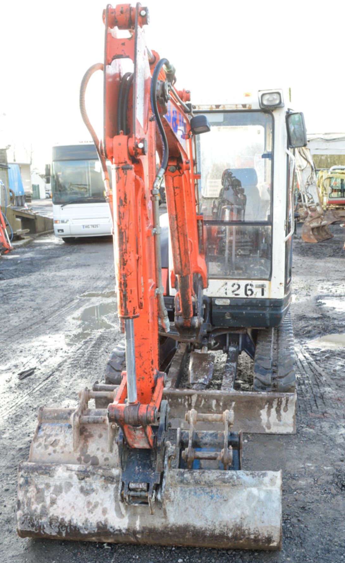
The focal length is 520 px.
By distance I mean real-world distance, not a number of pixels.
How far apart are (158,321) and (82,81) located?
173cm

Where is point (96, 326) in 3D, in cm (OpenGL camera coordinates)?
(-114, -67, -782)

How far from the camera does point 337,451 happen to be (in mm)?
4040

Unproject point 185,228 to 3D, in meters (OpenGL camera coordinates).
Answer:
(0.09, 0.37, -3.66)

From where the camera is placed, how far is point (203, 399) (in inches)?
169

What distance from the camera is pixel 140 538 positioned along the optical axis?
9.54 feet

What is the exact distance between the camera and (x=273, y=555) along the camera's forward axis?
115 inches

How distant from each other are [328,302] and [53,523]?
7205mm

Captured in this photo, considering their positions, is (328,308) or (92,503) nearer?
(92,503)

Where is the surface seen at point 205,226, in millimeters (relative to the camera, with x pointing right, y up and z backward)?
(307, 512, -4827)

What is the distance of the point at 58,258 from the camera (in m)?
15.2

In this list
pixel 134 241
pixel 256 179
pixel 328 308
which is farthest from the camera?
pixel 328 308

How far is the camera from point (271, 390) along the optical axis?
15.1 ft

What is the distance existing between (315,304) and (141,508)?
6.80 metres

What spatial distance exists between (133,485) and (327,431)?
220 cm

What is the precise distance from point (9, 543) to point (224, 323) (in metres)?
2.60

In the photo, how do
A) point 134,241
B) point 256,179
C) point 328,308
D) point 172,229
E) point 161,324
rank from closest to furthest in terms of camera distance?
point 134,241 → point 161,324 → point 172,229 → point 256,179 → point 328,308

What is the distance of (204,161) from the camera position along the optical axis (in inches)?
189

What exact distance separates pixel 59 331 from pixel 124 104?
5507 mm

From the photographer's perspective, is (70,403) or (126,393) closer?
(126,393)

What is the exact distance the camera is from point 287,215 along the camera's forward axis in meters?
4.80

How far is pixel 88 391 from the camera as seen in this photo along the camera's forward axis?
3.57 meters

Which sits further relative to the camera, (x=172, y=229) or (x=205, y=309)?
(x=205, y=309)
